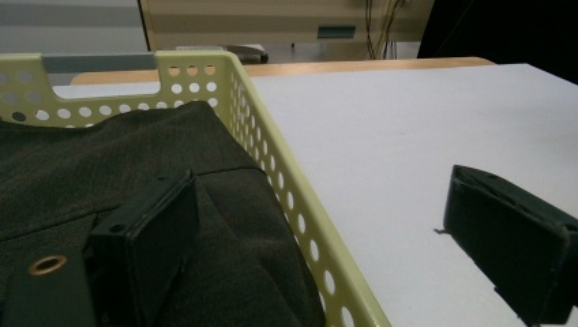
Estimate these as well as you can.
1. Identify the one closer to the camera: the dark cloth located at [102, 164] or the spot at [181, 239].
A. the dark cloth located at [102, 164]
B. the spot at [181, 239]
B. the spot at [181, 239]
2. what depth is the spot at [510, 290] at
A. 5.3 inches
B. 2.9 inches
B. 2.9 inches
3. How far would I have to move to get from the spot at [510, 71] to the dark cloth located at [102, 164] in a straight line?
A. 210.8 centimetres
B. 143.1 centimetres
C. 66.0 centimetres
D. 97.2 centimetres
C. 66.0 centimetres
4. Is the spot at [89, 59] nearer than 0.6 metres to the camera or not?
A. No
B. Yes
B. Yes
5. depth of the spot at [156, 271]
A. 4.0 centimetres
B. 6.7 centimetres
B. 6.7 centimetres
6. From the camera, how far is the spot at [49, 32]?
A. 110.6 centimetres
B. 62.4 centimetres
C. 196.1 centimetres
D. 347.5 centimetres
A. 110.6 centimetres
